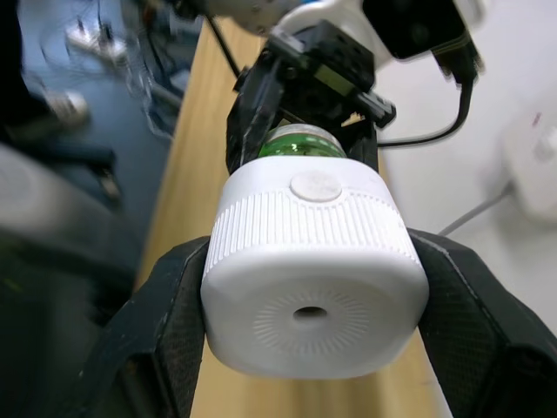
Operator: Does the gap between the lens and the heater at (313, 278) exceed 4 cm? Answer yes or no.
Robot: Yes
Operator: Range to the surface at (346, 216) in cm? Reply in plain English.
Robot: Its depth is about 8.0 cm.
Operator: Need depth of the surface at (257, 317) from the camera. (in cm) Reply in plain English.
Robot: 8.1 cm, roughly.
